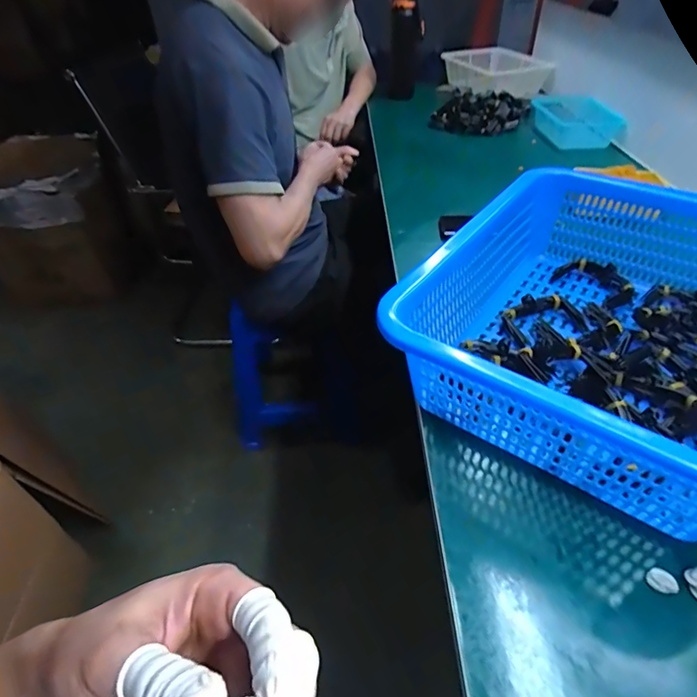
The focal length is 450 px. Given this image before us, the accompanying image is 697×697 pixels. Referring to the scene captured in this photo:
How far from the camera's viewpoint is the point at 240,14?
711 millimetres

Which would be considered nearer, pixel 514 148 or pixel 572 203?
pixel 572 203

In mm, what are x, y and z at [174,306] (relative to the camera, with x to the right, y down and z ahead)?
(-639, -155, 1673)

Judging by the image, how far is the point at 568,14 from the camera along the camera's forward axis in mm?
1329

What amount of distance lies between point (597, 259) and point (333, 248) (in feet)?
1.806

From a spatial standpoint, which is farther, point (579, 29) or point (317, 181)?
point (579, 29)

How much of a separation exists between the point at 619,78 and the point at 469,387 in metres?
1.484

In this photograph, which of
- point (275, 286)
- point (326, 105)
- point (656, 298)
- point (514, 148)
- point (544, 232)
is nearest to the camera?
point (656, 298)

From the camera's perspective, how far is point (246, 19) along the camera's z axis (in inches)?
28.52

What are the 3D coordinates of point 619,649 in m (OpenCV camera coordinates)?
(0.200, 0.222, 0.336)

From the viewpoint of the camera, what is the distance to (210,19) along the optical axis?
68.1 cm

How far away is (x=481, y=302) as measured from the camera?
592 millimetres

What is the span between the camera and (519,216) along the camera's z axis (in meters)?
0.638

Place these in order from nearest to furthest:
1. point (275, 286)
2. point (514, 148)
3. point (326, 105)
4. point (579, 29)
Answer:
1. point (275, 286)
2. point (514, 148)
3. point (579, 29)
4. point (326, 105)

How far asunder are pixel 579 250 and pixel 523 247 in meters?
0.084

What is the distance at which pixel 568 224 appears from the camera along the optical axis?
674mm

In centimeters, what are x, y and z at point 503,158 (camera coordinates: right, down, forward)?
(38.8, -47.6, 114.2)

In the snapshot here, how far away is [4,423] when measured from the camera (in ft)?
3.869

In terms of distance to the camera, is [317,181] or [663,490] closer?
[663,490]

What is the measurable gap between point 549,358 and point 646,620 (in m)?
0.258

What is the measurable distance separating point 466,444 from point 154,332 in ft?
4.801

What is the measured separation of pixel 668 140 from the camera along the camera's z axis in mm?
1429

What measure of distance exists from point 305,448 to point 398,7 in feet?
4.173
